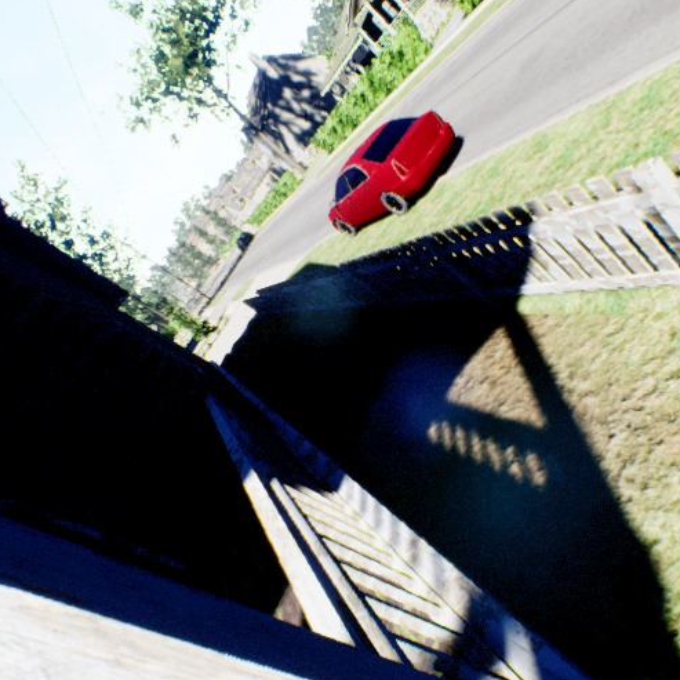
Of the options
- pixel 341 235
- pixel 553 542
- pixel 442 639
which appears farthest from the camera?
pixel 341 235

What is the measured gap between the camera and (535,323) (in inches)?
178

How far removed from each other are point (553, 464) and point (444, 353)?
240 centimetres

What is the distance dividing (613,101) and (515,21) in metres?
9.30

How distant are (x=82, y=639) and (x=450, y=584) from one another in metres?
2.03

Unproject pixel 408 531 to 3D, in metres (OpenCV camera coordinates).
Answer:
(0.45, 1.22, 2.76)

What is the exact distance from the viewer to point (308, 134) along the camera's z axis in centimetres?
5782

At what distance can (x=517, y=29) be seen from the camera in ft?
38.3

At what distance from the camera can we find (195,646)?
2.57ft

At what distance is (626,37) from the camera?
6424 millimetres

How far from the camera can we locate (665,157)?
415cm

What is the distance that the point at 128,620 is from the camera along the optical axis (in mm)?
753

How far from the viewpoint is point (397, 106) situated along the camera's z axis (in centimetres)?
2146

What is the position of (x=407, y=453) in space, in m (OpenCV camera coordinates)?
(0.81, 1.33, 5.10)

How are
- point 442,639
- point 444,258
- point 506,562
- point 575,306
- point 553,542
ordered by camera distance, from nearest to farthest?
point 442,639, point 553,542, point 506,562, point 575,306, point 444,258

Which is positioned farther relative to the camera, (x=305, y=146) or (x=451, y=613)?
(x=305, y=146)

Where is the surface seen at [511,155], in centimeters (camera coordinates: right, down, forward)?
(288, -307, 719)

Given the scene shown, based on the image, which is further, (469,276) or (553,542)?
(469,276)

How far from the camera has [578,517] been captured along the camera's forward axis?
9.87 feet

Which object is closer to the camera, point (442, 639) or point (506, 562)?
point (442, 639)

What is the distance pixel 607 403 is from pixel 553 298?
141 cm

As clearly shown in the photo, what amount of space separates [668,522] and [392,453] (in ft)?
10.3

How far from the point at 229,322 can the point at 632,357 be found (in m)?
25.6
